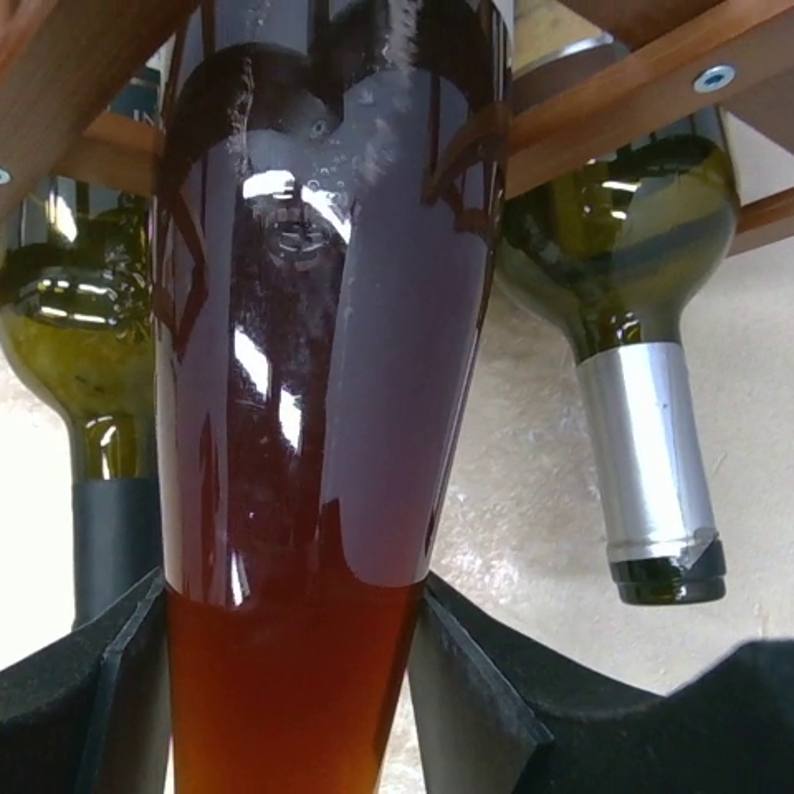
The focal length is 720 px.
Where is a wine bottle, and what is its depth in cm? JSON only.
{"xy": [330, 172], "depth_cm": 10.9}
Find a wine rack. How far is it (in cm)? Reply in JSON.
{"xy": [768, 57], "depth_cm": 13.8}
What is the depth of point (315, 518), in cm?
11.1
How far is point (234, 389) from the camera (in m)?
0.110
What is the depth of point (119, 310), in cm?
20.9
